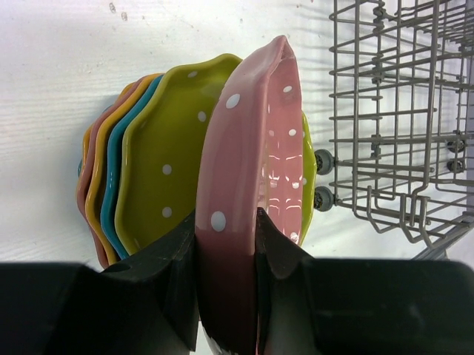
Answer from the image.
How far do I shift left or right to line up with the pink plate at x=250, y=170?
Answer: 1.0 centimetres to the right
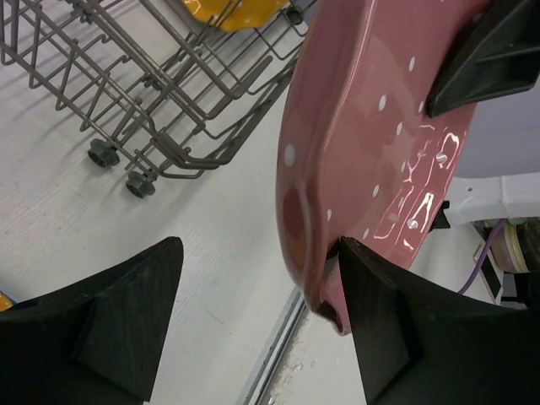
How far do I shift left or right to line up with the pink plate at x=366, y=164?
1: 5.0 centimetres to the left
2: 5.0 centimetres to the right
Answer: 2: 5.0 centimetres to the right
